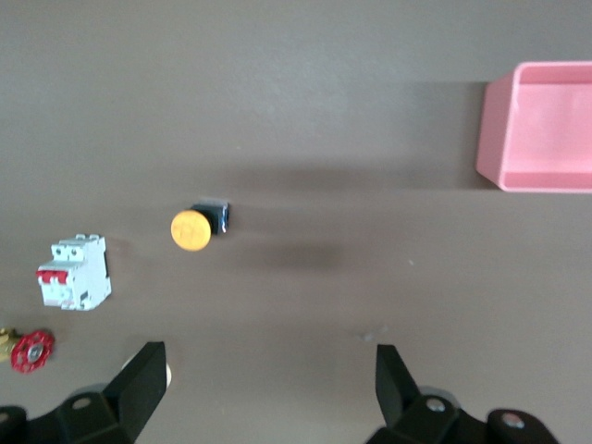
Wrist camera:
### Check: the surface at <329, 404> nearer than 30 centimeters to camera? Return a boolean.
False

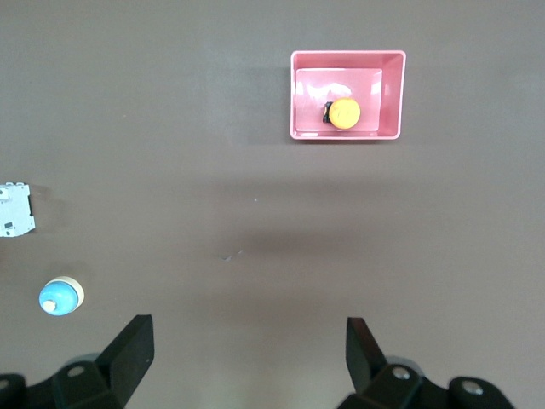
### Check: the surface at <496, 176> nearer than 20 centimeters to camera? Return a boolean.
False

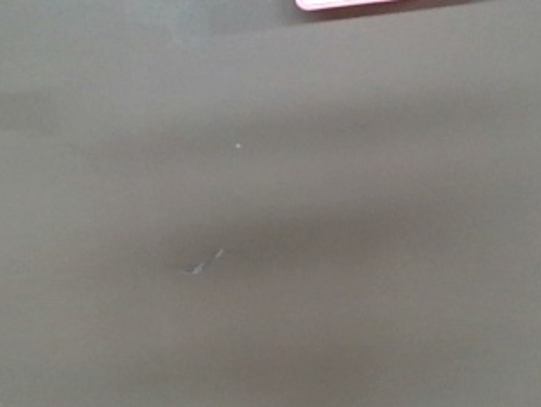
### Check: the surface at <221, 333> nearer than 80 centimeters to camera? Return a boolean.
True

